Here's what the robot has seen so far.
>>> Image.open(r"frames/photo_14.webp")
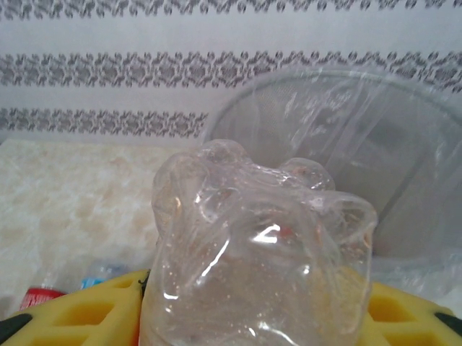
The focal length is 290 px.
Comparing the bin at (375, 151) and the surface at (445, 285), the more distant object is the bin at (375, 151).
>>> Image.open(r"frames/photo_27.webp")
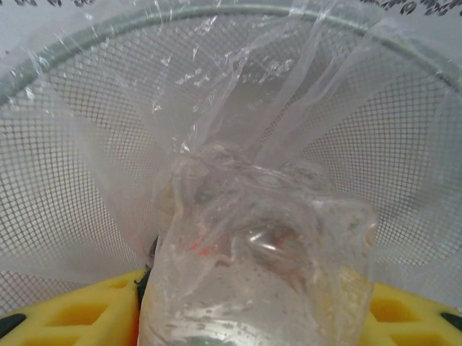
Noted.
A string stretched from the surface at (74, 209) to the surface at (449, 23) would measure 39.5 cm.
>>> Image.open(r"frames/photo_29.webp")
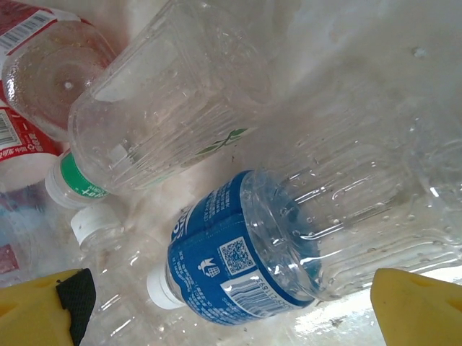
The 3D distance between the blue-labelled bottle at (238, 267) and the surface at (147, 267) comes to 14.4 cm.
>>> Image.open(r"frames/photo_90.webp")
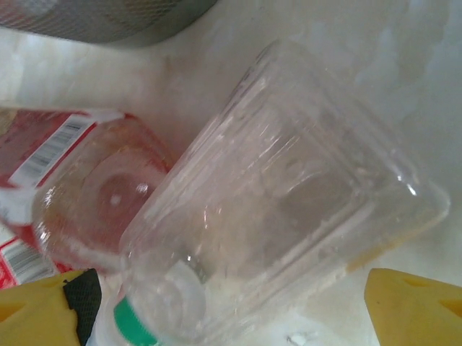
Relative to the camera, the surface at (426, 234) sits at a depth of 10.3 cm.
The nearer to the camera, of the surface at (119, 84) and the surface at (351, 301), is the surface at (351, 301).
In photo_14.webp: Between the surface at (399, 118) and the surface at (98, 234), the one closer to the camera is the surface at (399, 118).
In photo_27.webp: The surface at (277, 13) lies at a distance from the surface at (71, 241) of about 18.0 cm.
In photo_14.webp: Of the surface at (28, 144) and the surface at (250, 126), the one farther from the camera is the surface at (28, 144).
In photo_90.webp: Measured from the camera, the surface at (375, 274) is 8.9 cm away.
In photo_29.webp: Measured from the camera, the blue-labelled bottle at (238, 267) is 10.6 cm away.
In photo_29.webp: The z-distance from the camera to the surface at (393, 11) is 12.0 cm.
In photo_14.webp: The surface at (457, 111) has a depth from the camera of 28.2 cm.
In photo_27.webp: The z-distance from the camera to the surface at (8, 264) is 14.1 cm.
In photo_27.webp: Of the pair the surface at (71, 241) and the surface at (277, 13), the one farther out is the surface at (71, 241).
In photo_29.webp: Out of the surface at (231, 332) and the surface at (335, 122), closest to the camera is the surface at (335, 122).
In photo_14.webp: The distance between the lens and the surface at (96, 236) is 55.1 cm.
